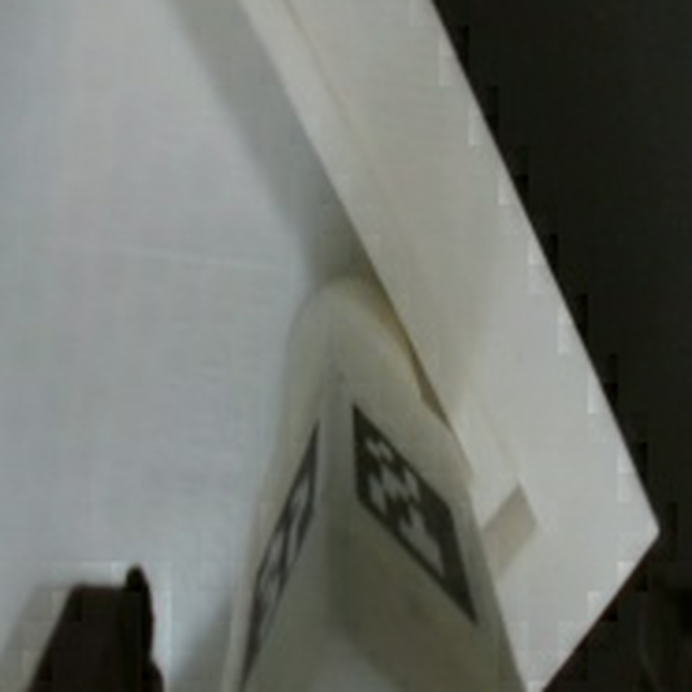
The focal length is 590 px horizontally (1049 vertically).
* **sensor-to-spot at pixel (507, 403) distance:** 124 mm
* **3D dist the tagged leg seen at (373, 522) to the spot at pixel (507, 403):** 55 mm
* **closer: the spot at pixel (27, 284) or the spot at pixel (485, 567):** the spot at pixel (485, 567)
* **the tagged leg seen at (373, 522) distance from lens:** 79 mm
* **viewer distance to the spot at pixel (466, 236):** 118 mm
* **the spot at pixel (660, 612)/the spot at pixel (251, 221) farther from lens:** the spot at pixel (251, 221)
